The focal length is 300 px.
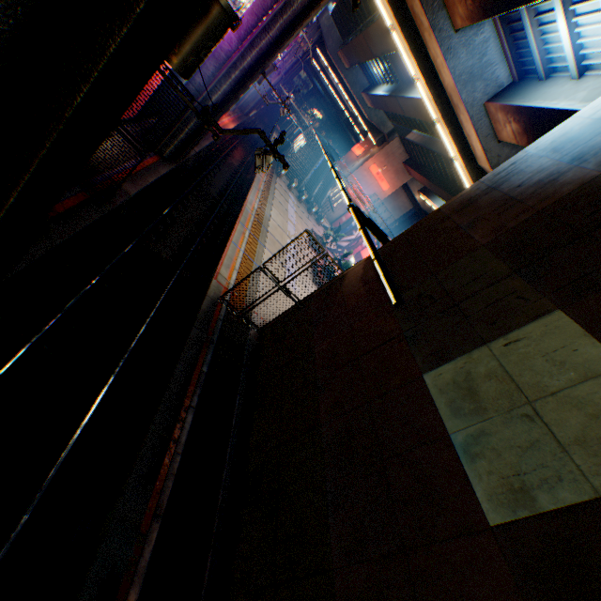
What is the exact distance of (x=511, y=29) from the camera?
12.4 metres

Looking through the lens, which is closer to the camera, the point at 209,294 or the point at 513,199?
the point at 513,199

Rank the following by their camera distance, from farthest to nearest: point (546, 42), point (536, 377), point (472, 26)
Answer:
point (472, 26) → point (546, 42) → point (536, 377)

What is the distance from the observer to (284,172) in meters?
36.6

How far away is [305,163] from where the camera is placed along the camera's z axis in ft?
146

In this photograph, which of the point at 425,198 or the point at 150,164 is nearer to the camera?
the point at 150,164

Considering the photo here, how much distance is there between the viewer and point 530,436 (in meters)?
5.04

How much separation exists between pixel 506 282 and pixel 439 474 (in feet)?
15.3

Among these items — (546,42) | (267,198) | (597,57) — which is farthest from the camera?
(267,198)

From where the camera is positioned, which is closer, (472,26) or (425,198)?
(472,26)

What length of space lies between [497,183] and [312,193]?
36.5 metres

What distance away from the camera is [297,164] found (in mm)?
43531

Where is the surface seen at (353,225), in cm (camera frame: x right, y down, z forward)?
(769, -1082, 4356)

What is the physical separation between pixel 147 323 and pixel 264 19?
13579 millimetres

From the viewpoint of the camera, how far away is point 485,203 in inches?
376

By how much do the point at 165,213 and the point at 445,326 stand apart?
13972mm

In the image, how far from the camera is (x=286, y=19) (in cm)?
1289

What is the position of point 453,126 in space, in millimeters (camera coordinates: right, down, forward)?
(8121, -9270, 15992)

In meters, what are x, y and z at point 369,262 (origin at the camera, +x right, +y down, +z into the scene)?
(2.71, -1.49, 11.78)

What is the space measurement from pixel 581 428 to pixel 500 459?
1288 millimetres

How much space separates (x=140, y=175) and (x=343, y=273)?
10006 millimetres

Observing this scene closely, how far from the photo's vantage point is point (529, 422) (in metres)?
5.17

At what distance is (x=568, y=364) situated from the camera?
210 inches
